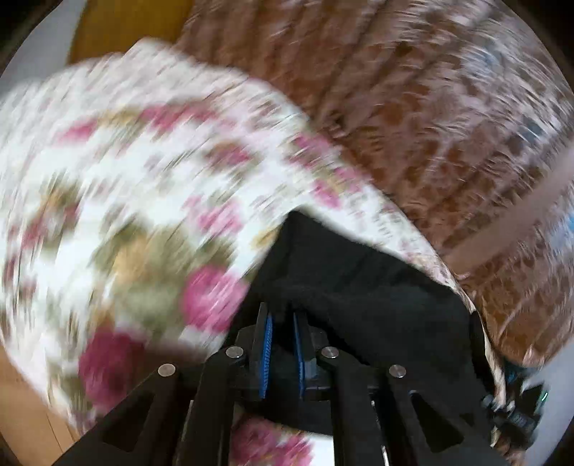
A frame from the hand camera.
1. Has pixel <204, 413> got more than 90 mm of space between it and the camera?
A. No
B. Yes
A. No
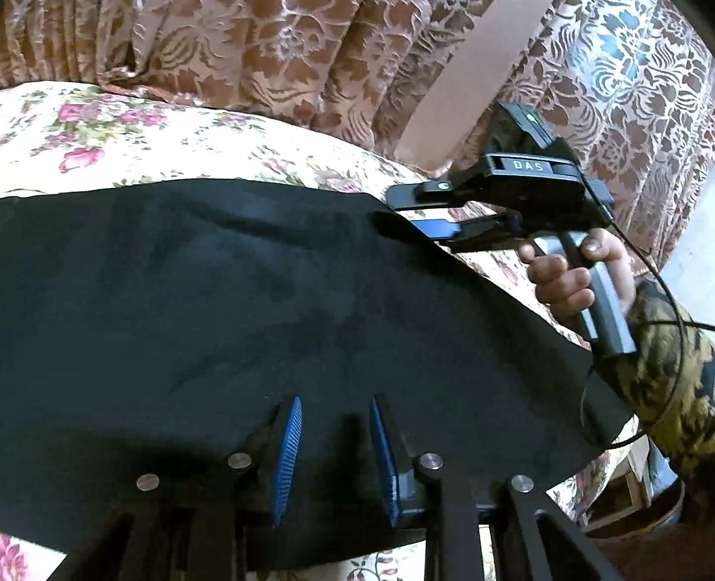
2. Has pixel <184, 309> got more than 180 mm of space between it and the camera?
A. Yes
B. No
B. No
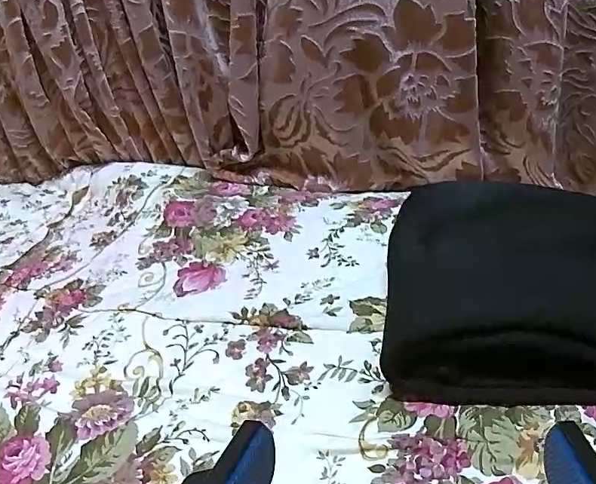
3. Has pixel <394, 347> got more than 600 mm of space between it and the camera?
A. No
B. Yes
A. No
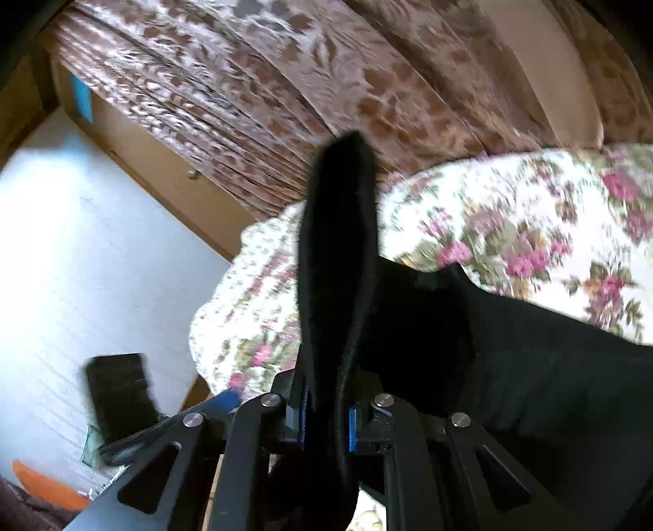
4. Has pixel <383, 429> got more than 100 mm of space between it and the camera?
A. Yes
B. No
B. No
